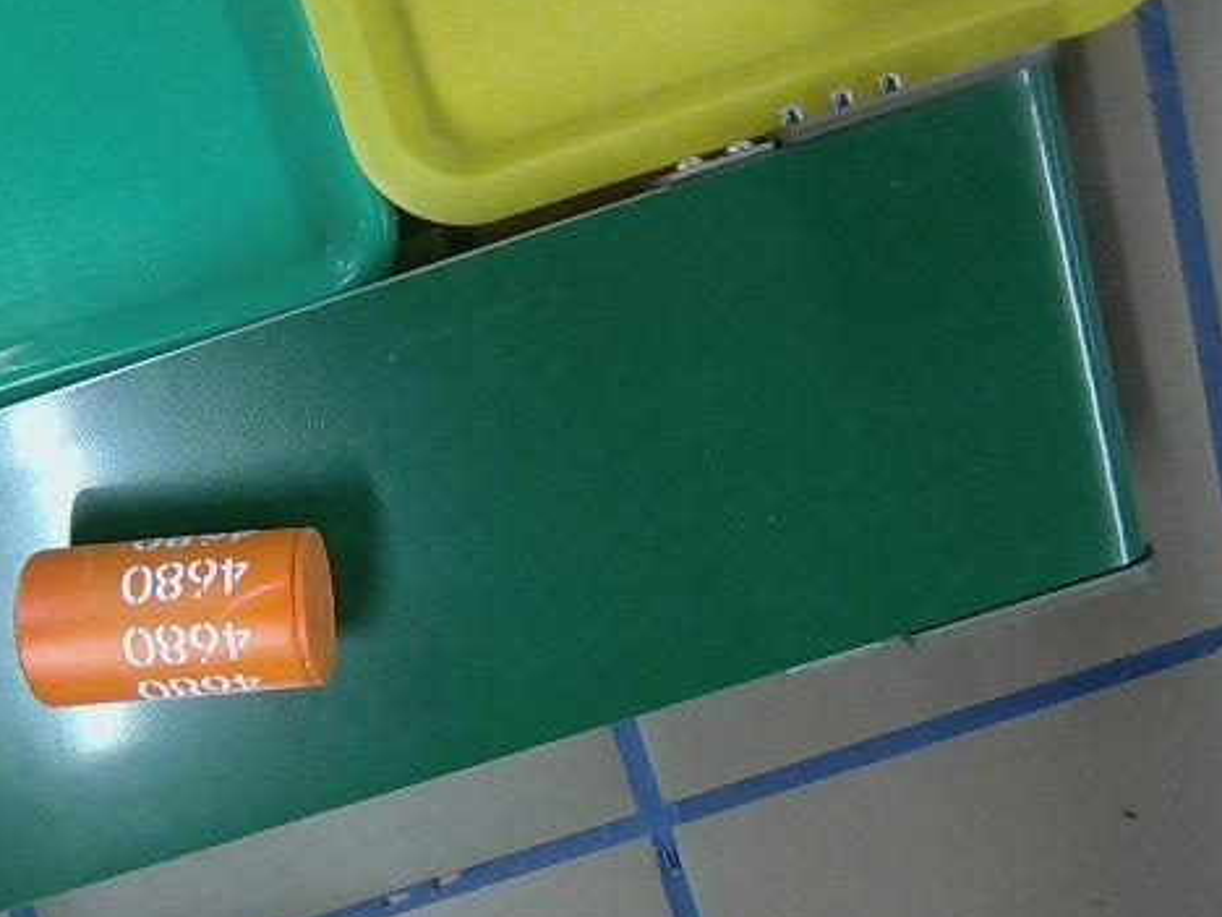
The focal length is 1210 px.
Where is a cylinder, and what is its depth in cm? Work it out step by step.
Location: (184, 615)
Edges: (15, 630), (333, 605)
Apparent size = sqrt((333 - 15)**2 + (630 - 605)**2) = 319 px
Physical size ~ 9.0 cm
Distance from the camera = focal length * physical size / apparent size = 1210 * 9.0 / 319 = 34.1 cm
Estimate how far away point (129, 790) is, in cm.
38.8
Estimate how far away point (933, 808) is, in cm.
47.6
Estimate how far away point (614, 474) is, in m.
0.364
